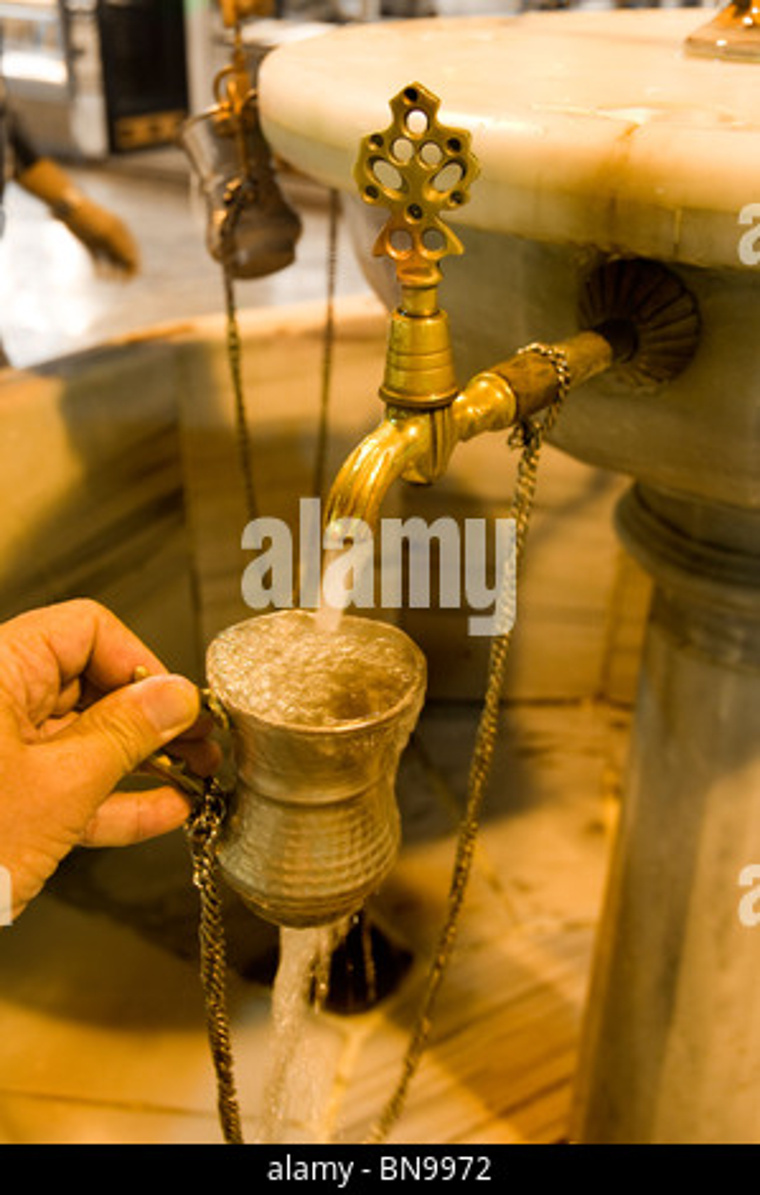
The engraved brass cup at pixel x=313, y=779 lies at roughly 597 millimeters from the camera.
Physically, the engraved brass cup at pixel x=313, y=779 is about 105 millimeters in length.
